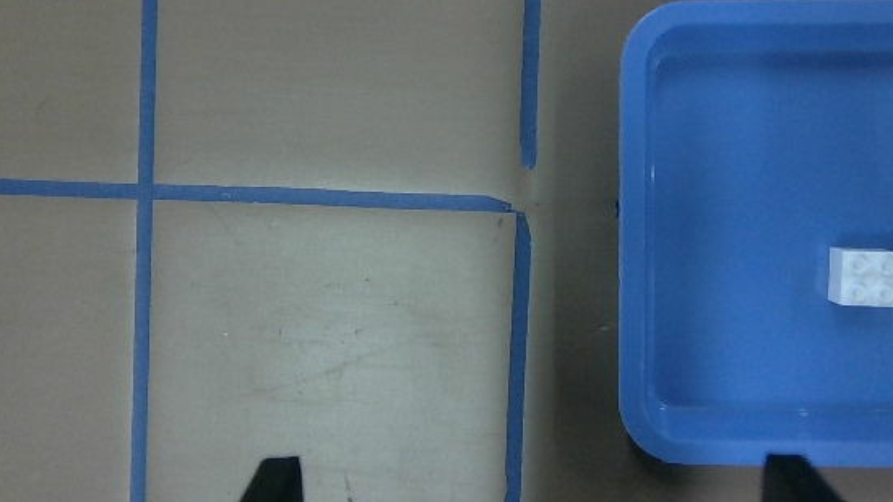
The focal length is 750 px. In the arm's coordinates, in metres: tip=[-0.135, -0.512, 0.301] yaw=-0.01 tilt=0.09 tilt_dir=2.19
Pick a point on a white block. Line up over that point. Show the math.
White block: pixel (861, 275)
Where the gripper would land: (525, 269)
Gap right in the image ≈ 0.194 m
Gap up in the image ≈ 0.000 m
Image right, in the arm's axes = (cos(yaw), sin(yaw)) = (cos(-0.01), sin(-0.01)) = (1.000, -0.010)
Image up, in the arm's axes = (-sin(yaw), cos(yaw)) = (0.010, 1.000)
Move = gap right · image right + gap up · image up = 0.194 · (1.000, -0.010) + 0.000 · (0.010, 1.000) = (0.194, -0.002) m
Target = tip + move = (-0.135, -0.512) + (0.194, -0.002) = (0.059, -0.514) m
Length of the move = √(0.194² + (-0.002)²) = 0.194 m
Lined up before the move (within 0.02 m)? 0.194 ≥ 0.02, so no
